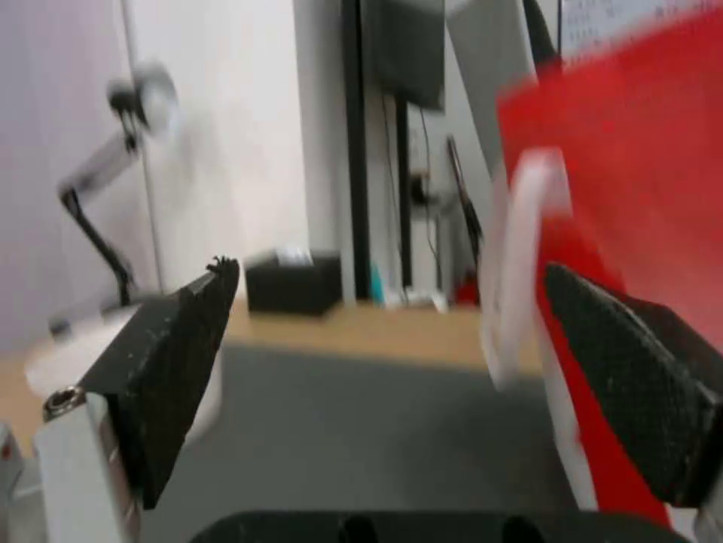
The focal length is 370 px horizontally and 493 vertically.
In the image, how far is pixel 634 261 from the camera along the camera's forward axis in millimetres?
189

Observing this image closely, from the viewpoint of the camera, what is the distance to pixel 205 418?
1.602 ft

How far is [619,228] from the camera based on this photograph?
0.640 feet

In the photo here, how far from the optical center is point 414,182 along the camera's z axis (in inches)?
83.02

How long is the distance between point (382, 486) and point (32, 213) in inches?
50.17

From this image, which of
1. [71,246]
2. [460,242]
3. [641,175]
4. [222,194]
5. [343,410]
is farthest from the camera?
[460,242]

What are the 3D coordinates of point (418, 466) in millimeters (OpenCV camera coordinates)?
(62, 163, 395)

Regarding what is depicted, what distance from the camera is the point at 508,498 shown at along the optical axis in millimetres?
349

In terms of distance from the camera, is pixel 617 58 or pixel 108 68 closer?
pixel 617 58

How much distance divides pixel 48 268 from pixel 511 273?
1.414 meters

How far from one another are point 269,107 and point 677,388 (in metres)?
0.956

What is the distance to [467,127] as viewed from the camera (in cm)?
276.2

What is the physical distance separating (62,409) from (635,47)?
0.248 m

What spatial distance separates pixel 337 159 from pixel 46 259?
3.093ft

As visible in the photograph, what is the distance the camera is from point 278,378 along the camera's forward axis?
58.8 cm

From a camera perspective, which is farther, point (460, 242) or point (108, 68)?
point (460, 242)

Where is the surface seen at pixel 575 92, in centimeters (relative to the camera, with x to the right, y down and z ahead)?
(12.4, -7.5, 21.1)

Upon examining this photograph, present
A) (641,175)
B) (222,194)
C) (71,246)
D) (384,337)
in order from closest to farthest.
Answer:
1. (641,175)
2. (384,337)
3. (222,194)
4. (71,246)

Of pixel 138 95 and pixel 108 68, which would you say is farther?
pixel 108 68

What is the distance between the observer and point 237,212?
1007 millimetres

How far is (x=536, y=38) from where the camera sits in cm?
157.2

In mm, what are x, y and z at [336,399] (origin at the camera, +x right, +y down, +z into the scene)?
(-36, 144, 525)

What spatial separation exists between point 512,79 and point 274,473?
5.137ft
